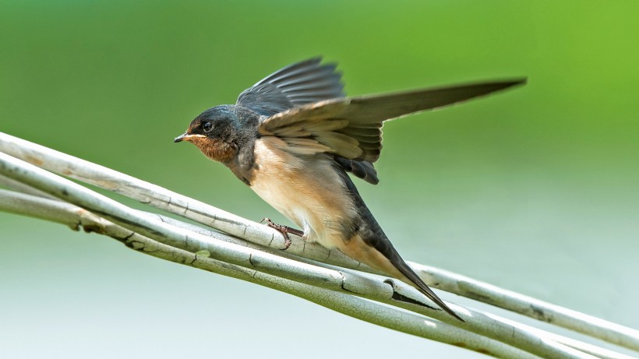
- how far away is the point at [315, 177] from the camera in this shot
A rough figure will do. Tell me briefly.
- The camera is 0.53m from the point at [315, 177].
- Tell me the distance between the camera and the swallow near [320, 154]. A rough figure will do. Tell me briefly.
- It's roughly 0.53m from the lens.
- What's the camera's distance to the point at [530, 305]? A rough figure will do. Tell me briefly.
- Maybe 0.45m.
